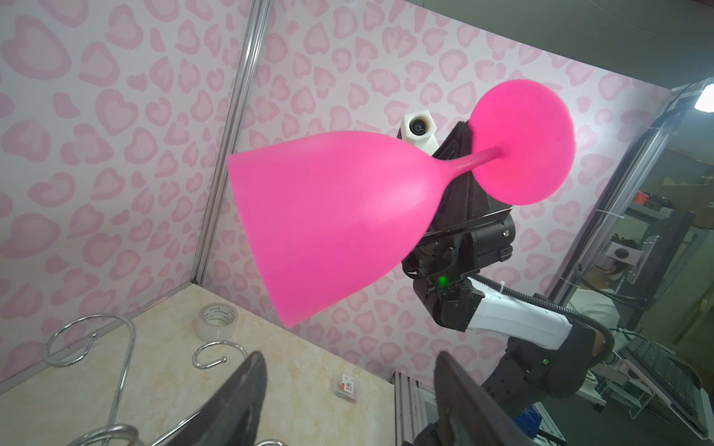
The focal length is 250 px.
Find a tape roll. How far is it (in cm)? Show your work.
Position in the image: (214, 312)
Edges: (213, 303), (217, 340)
Apparent size = √((217 − 213)² + (340 − 303)²) = 37 px
Physical size ≈ 10.1 cm
Depth = focal length × physical size / apparent size = 250 × 10.1 / 37 = 68.2 cm
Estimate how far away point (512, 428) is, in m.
0.059
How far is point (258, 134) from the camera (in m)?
0.758
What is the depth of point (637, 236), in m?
0.605
